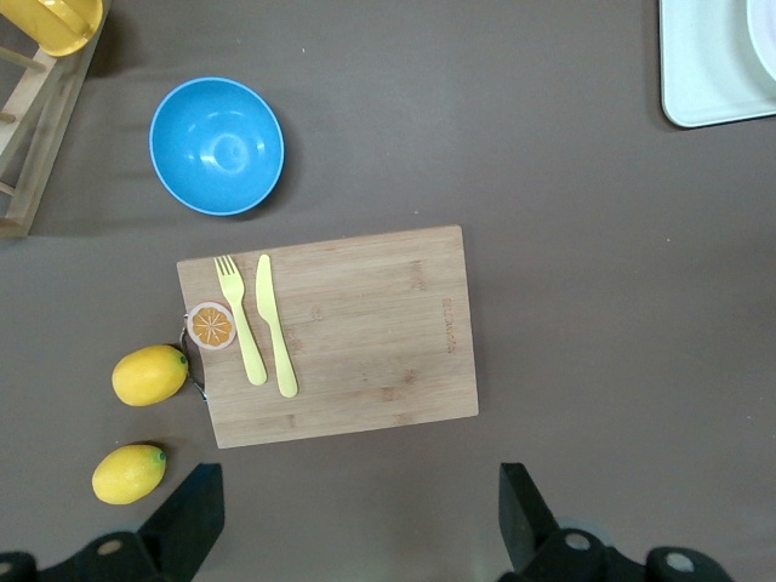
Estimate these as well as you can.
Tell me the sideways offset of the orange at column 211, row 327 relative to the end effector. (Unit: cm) left 20.1 cm
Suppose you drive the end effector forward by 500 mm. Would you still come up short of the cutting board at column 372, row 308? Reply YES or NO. NO
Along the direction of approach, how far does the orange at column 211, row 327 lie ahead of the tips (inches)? 15.1 in
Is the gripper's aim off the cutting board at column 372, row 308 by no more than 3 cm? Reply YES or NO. YES
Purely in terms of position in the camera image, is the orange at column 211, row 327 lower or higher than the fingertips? higher
